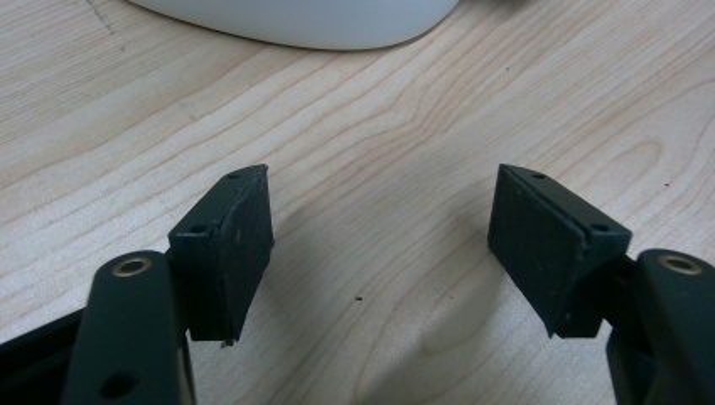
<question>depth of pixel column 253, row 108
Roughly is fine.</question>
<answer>About 13 centimetres</answer>
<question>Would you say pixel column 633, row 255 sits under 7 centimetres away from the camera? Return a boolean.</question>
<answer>False</answer>
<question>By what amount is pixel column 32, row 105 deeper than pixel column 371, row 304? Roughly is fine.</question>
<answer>About 3 centimetres</answer>
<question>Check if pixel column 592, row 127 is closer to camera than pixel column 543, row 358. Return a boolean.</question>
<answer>False</answer>
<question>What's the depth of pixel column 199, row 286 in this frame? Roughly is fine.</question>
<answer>About 7 centimetres</answer>
